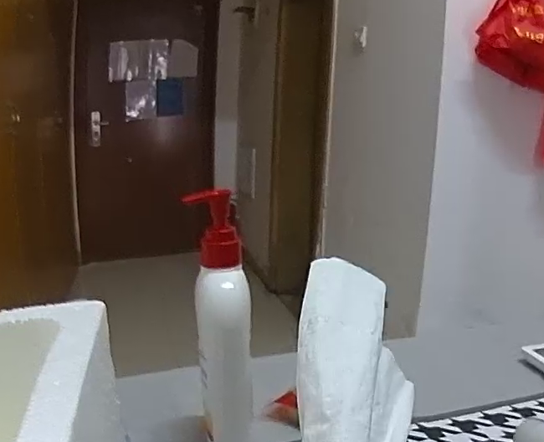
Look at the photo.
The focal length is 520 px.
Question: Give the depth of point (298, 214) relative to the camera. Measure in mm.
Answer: approx. 2905mm

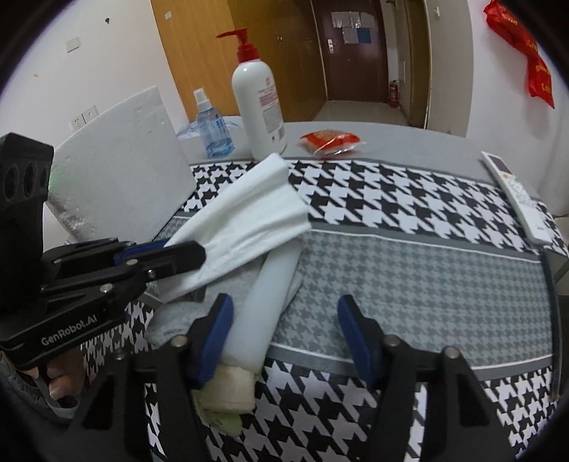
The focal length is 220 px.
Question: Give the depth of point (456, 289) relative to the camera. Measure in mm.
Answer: approx. 127mm

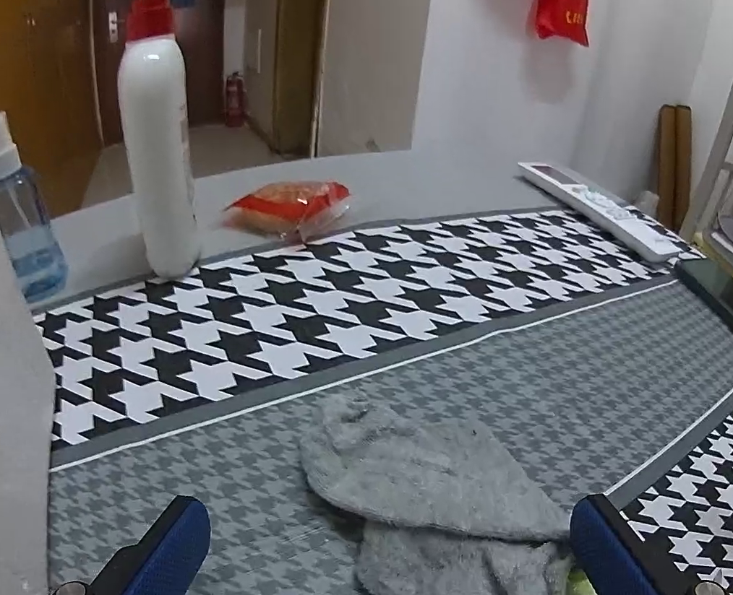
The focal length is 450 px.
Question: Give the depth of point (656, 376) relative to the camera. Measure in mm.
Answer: approx. 217mm

